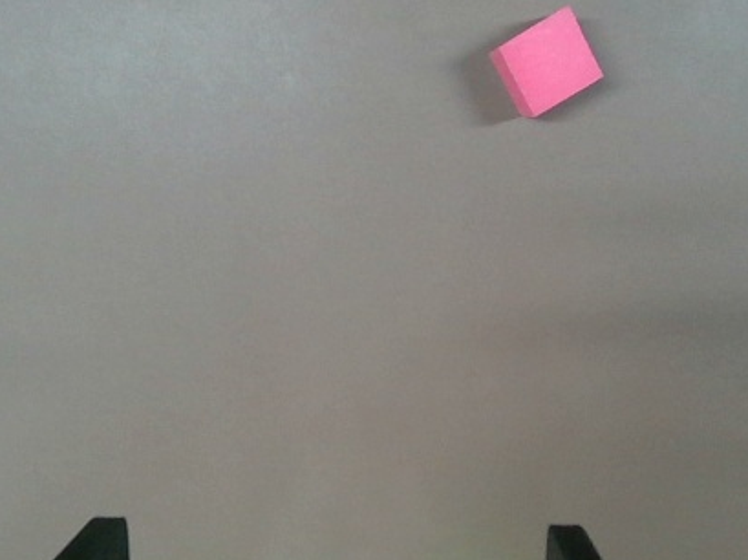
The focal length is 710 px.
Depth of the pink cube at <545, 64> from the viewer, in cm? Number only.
53.1

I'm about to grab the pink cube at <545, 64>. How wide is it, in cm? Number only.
6.6

